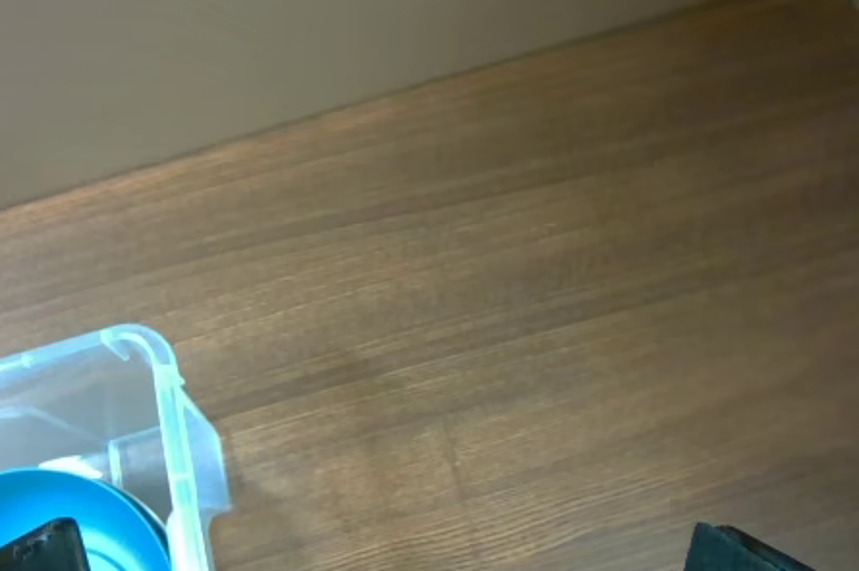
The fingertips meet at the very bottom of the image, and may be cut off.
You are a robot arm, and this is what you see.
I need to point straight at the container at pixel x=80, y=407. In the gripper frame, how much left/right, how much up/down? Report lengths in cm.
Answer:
19.3 cm left, 12.9 cm down.
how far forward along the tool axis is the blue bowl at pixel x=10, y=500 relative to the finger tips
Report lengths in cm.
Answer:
21.9 cm.
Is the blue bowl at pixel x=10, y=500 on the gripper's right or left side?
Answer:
Left.
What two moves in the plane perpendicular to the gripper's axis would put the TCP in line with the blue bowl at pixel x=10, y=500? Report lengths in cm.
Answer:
23.4 cm left, 17.9 cm down.
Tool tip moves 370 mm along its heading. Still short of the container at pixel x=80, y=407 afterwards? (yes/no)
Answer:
No.
